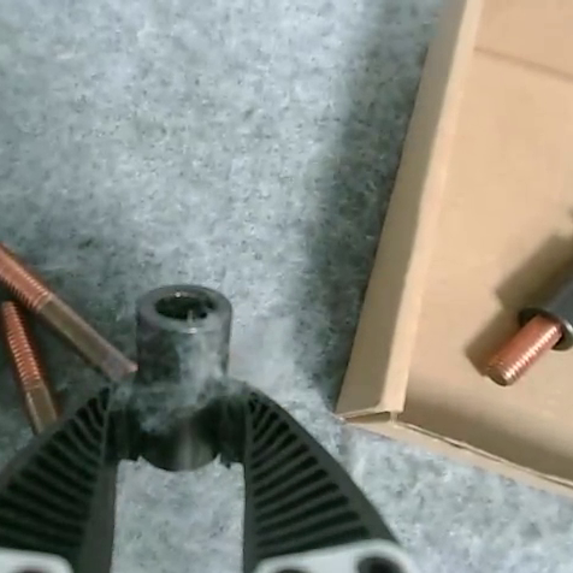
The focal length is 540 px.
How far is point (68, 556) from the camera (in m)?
0.078
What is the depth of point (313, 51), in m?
0.203
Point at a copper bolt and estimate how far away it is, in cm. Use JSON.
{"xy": [541, 334], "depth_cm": 16.5}
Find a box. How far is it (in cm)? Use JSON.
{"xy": [484, 222], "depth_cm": 18.6}
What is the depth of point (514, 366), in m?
0.164
